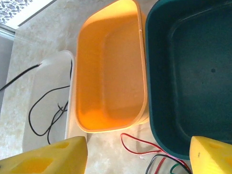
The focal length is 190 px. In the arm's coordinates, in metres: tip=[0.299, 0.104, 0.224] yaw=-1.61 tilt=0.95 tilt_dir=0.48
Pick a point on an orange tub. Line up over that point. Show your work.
Orange tub: pixel (109, 78)
Spot straight below the gripper: (224, 141)
Offset right in the picture: about -0.215 m
Offset up in the picture: about 0.132 m
Picture right, in the arm's axes = (cos(yaw), sin(yaw)) = (cos(-1.61), sin(-1.61)) = (-0.039, -0.999)
Picture up, in the arm's axes = (-sin(yaw), cos(yaw)) = (0.999, -0.039)
Move = offset right * picture right + offset up * picture up = -0.215 * (-0.039, -0.999) + 0.132 * (0.999, -0.039) = (0.140, 0.210) m
Goal = tip + move = (0.299, 0.104) + (0.140, 0.210) = (0.439, 0.314) m
Distance to move = sqrt(0.140^2 + 0.210^2) = 0.252 m
Already lined up (within 0.02 m)? 0.252 >= 0.02, so no
